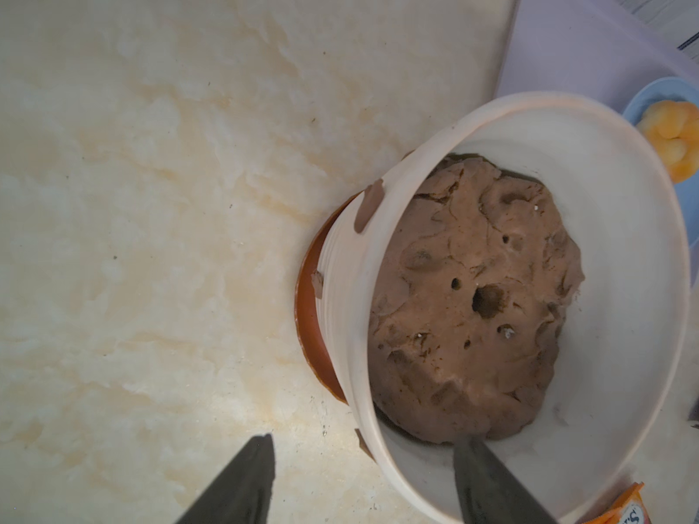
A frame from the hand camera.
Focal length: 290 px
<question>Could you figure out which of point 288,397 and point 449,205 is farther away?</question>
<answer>Looks like point 288,397.</answer>
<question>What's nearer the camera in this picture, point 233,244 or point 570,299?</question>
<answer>It's point 570,299.</answer>
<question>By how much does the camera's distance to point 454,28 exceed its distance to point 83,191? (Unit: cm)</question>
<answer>Just about 7 cm.</answer>
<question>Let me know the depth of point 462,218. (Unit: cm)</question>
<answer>Depth: 17 cm.</answer>
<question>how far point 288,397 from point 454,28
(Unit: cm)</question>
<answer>My estimate is 38 cm.</answer>
